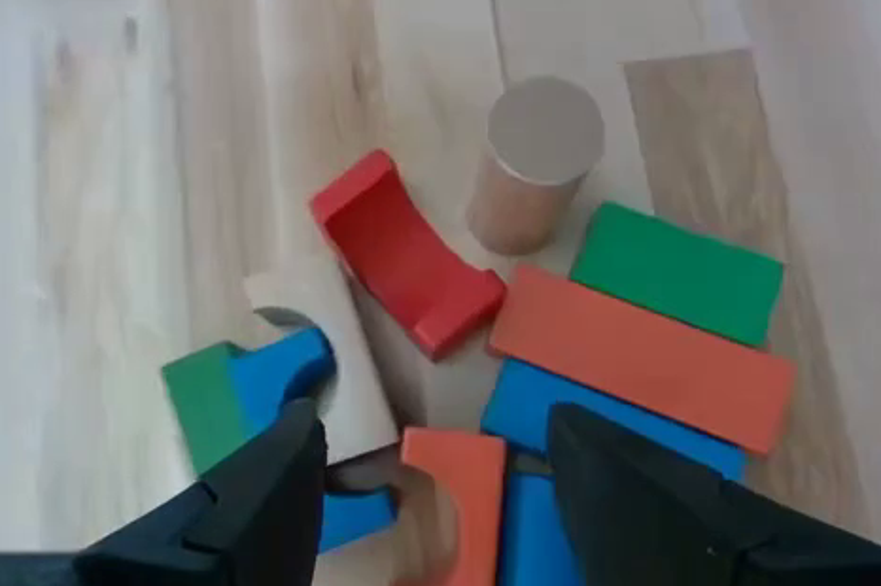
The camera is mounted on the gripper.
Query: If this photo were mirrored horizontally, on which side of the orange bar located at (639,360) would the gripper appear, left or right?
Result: Right
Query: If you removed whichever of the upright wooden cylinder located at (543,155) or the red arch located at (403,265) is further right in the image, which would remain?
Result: The red arch
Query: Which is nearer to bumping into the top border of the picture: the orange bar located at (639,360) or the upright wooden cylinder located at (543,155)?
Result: The upright wooden cylinder
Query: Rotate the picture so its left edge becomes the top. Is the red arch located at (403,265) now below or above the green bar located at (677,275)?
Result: Above
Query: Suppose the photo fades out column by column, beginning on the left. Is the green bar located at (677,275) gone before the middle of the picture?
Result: No
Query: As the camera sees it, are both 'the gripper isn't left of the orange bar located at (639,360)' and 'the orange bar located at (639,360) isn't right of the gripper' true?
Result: No
